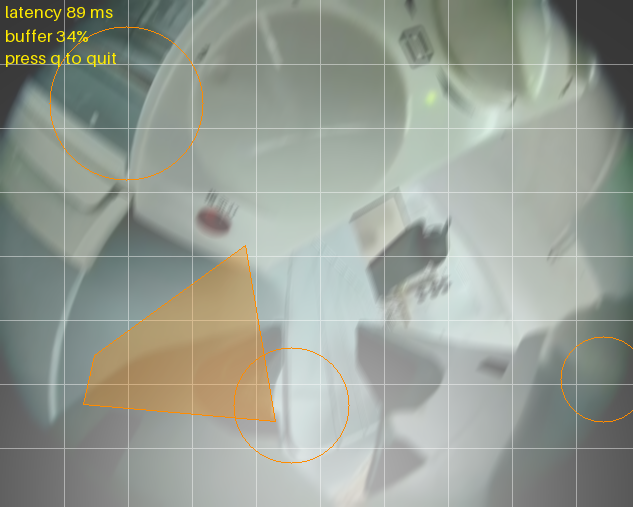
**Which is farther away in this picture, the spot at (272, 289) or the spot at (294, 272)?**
The spot at (294, 272).

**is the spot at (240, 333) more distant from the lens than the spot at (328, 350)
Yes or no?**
No.

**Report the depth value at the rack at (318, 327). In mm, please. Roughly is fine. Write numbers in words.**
One hundred forty-four millimetres.

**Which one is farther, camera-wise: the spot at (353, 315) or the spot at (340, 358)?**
The spot at (353, 315).

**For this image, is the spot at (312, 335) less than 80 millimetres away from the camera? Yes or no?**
No.

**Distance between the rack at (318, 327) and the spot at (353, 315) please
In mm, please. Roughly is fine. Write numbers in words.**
Ninety-seven millimetres.

